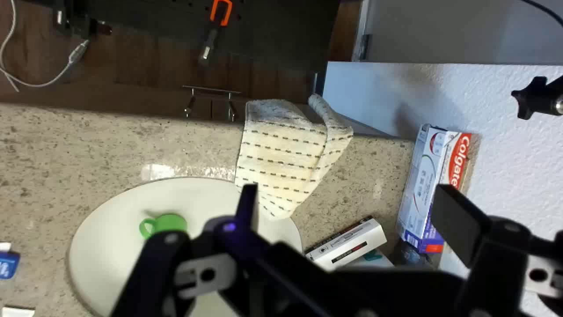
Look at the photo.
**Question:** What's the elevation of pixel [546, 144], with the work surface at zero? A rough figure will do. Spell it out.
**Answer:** One hundred ninety-seven millimetres

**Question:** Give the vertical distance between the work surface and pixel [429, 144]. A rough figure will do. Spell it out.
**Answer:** Fifty-one millimetres

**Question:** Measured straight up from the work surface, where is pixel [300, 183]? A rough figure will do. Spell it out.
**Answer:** Eighteen millimetres

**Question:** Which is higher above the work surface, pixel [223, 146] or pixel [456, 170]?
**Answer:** Pixel [456, 170]

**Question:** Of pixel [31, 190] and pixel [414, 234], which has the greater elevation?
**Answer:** Pixel [414, 234]

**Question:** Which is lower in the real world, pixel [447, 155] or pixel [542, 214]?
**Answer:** Pixel [447, 155]

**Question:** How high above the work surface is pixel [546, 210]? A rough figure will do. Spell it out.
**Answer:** Two hundred twenty-five millimetres

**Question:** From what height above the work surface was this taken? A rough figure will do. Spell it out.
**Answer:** Five hundred forty-four millimetres

